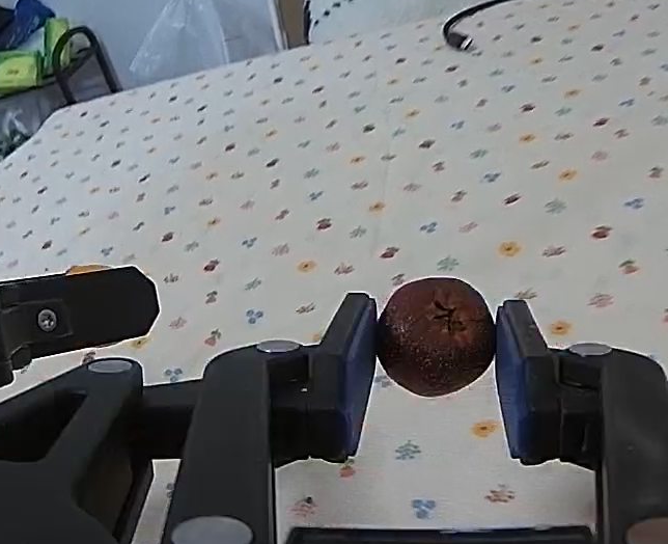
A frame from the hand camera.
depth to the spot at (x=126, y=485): 3 inches
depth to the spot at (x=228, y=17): 64 inches
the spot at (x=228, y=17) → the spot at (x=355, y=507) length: 60 inches
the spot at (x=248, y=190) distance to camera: 16 inches
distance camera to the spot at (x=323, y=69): 20 inches
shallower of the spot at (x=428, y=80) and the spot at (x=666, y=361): the spot at (x=666, y=361)
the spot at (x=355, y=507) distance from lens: 9 inches
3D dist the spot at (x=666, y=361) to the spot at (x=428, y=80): 10 inches
